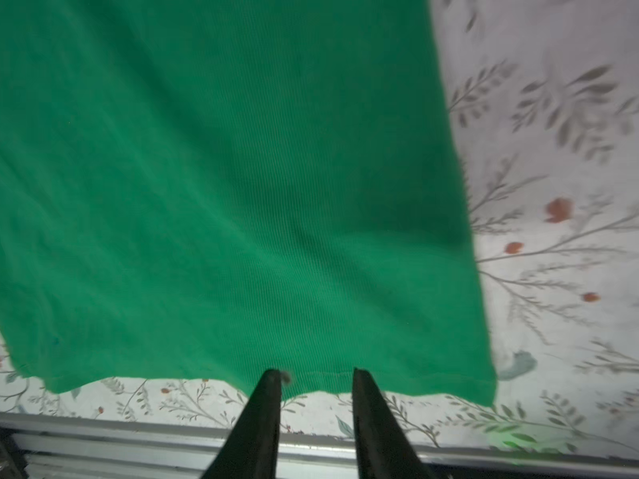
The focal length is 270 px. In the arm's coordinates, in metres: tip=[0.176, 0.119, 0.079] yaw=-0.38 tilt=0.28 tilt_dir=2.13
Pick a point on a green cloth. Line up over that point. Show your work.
Green cloth: at (201, 190)
Spot straight below the gripper: (340, 288)
Gap right in the image: about -0.079 m
Gap up in the image: about 0.052 m
Image right, in the arm's axes = (cos(yaw), sin(yaw)) = (cos(-0.38), sin(-0.38)) = (0.929, -0.371)
Image up, in the arm's axes = (-sin(yaw), cos(yaw)) = (0.371, 0.929)
Move = gap right * image right + gap up * image up = -0.079 * (0.929, -0.371) + 0.052 * (0.371, 0.929) = (-0.054, 0.078) m
Target = tip + move = (0.176, 0.119) + (-0.054, 0.078) = (0.122, 0.197) m
Distance to move = sqrt((-0.054)^2 + 0.078^2) = 0.095 m
Lined up before moving (within 0.02 m)? 0.095 >= 0.02, so no
